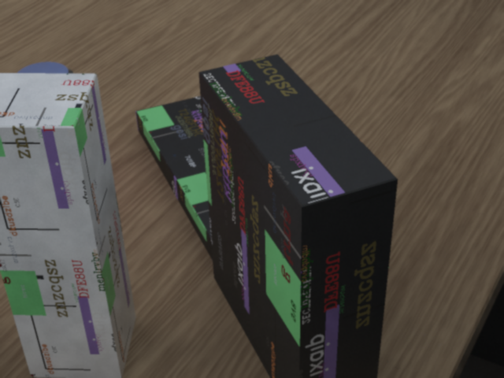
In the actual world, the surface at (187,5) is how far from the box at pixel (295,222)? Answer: 0.720 meters.
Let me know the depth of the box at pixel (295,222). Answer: 0.459 meters.
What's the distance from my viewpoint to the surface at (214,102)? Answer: 0.548 meters.
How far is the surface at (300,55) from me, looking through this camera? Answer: 0.993 meters.
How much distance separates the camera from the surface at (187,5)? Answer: 1.116 meters.
